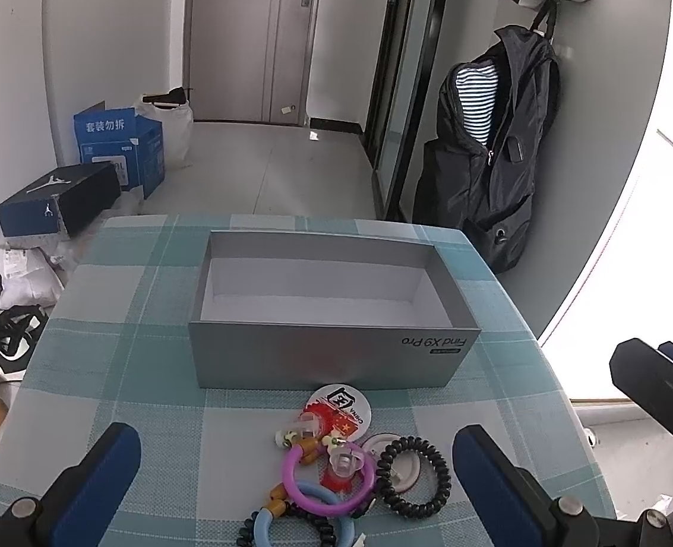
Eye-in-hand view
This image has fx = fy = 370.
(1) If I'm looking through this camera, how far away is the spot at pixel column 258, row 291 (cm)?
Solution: 29.9 centimeters
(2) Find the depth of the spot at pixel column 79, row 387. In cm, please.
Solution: 19.6 centimeters
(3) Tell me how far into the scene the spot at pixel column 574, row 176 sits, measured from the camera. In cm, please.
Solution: 45.6 centimeters
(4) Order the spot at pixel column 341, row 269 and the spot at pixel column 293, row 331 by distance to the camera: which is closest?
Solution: The spot at pixel column 293, row 331
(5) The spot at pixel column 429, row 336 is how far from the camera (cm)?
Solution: 21.9 centimeters
